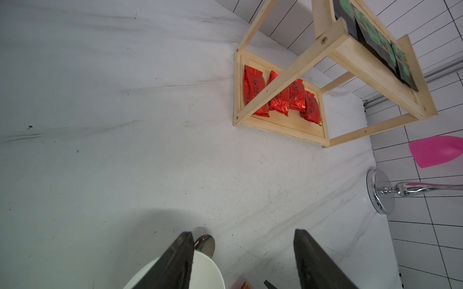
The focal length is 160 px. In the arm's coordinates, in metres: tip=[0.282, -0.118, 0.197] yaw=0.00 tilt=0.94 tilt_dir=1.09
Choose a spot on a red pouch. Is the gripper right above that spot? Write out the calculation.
Red pouch: pixel (253, 78)
Where the gripper would land: (173, 217)
Gap right in the picture ≈ 0.117 m
Gap up in the picture ≈ 0.247 m
Picture right, in the arm's axes = (cos(yaw), sin(yaw)) = (cos(0.00), sin(0.00)) = (1.000, 0.000)
Picture up, in the arm's axes = (-sin(yaw), cos(yaw)) = (0.000, 1.000)
Move = gap right × picture right + gap up × picture up = 0.117 × (1.000, 0.000) + 0.247 × (0.000, 1.000) = (0.117, 0.247) m
Target = tip + move = (0.282, -0.118) + (0.117, 0.247) = (0.399, 0.129) m
Length of the move = √(0.117² + 0.247²) = 0.273 m
Lined up (within 0.02 m)? 0.273 ≥ 0.02, so no
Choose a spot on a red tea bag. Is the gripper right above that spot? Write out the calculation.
Red tea bag: pixel (311, 114)
Where the gripper would land: (173, 217)
Gap right in the picture ≈ 0.293 m
Gap up in the picture ≈ 0.216 m
Picture right, in the arm's axes = (cos(yaw), sin(yaw)) = (cos(0.00), sin(0.00)) = (1.000, 0.000)
Picture up, in the arm's axes = (-sin(yaw), cos(yaw)) = (0.000, 1.000)
Move = gap right × picture right + gap up × picture up = 0.293 × (1.000, 0.000) + 0.216 × (0.000, 1.000) = (0.293, 0.216) m
Target = tip + move = (0.282, -0.118) + (0.293, 0.216) = (0.575, 0.098) m
Length of the move = √(0.293² + 0.216²) = 0.364 m
Lined up (within 0.02 m)? 0.364 ≥ 0.02, so no
